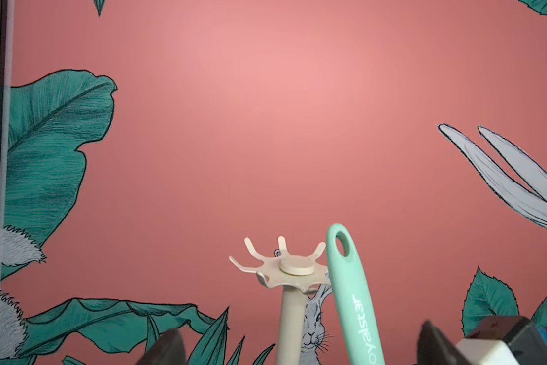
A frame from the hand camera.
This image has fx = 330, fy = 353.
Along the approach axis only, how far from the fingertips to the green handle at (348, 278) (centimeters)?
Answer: 6
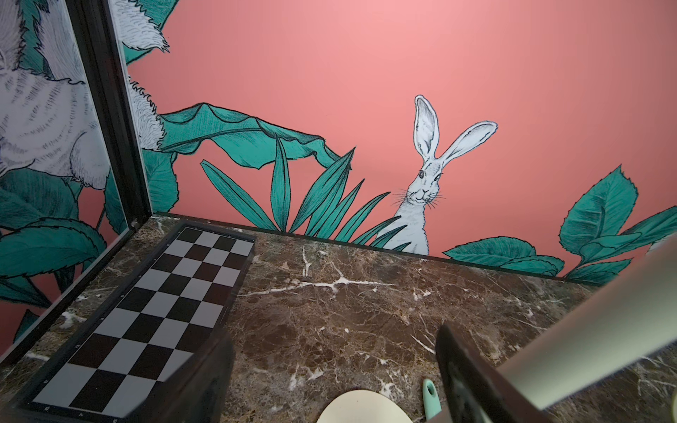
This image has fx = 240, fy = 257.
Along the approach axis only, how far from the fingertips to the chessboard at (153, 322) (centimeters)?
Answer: 12
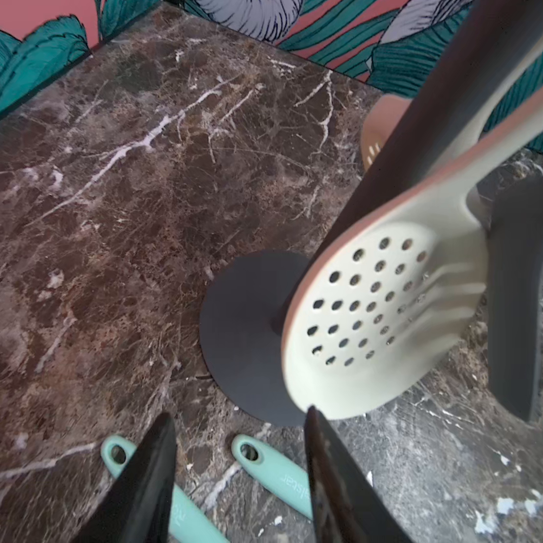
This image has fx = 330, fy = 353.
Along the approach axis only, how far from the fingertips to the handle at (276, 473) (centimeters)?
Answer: 7
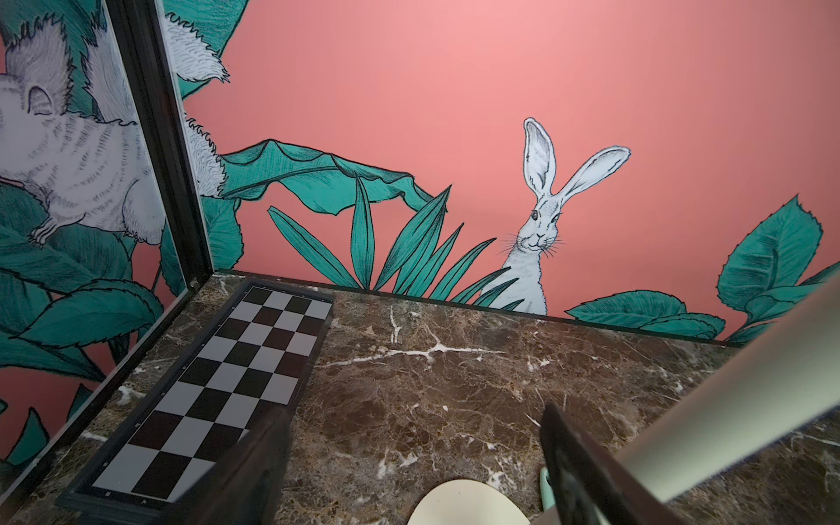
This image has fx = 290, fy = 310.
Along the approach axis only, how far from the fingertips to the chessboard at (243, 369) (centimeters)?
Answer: 16
